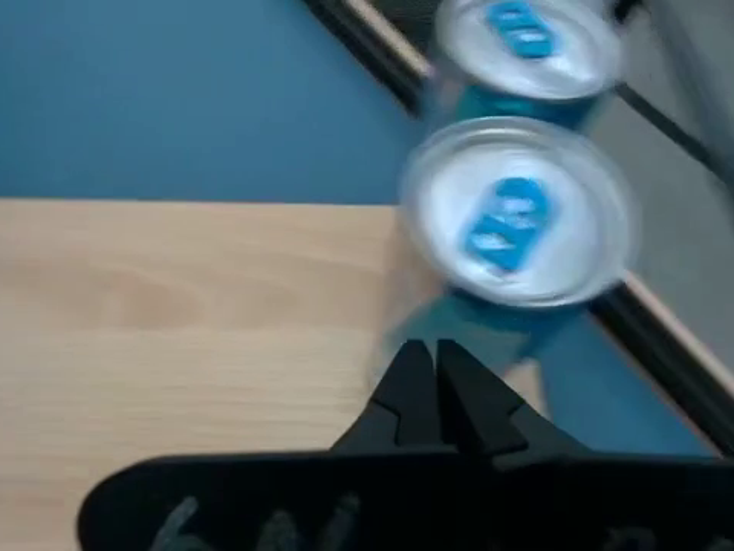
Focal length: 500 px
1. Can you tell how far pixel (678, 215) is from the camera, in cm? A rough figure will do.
~136 cm
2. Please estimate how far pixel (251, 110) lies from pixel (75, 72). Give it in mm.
~129 mm
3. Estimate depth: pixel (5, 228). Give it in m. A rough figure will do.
~0.26 m
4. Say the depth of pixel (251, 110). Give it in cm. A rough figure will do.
~35 cm
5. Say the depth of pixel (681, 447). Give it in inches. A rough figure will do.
~10 in
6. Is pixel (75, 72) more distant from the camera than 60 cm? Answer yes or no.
No
